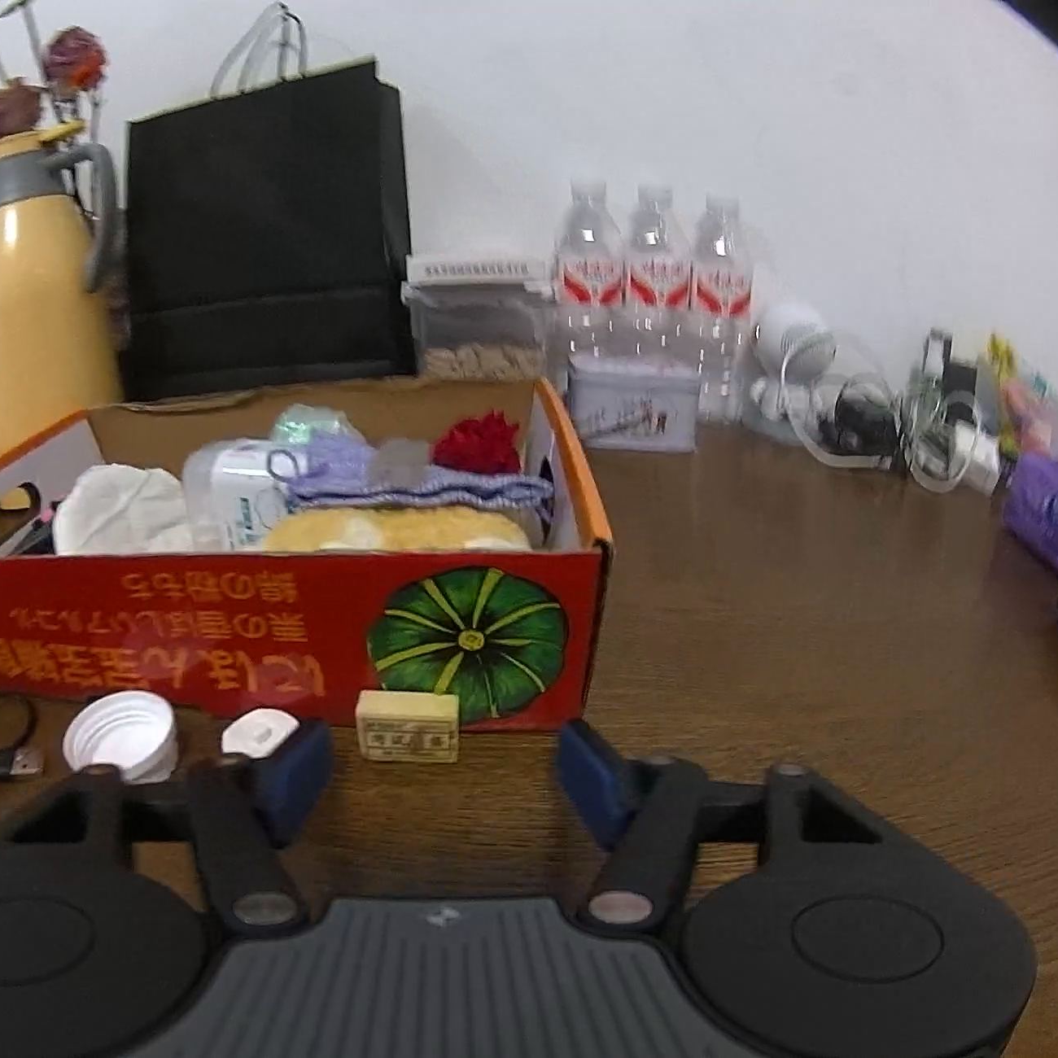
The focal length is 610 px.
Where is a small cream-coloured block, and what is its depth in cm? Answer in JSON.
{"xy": [401, 725], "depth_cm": 18.2}
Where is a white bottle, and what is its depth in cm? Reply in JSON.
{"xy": [722, 262], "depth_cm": 45.0}
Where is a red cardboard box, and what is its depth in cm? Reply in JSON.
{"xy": [229, 633], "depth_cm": 18.2}
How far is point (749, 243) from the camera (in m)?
0.443
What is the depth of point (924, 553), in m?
0.305
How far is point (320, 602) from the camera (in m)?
0.173
